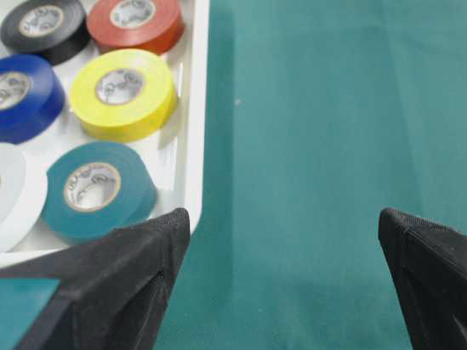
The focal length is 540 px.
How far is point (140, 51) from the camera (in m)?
0.405
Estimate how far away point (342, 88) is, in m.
0.398
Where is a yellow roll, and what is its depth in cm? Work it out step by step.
Position in the image: (123, 99)
Edges: (79, 118), (169, 73)
Size in the image = √((169 - 79)² + (118 - 73)²) = 101 px
Actual size ≈ 7.2 cm
Distance = focal length × actual size / size in the image = 540 × 7.2 / 101 = 38.5 cm
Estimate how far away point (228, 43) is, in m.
0.433
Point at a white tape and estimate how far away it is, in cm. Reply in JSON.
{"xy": [23, 177], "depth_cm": 33.8}
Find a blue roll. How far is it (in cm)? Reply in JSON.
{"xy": [31, 88], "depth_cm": 39.6}
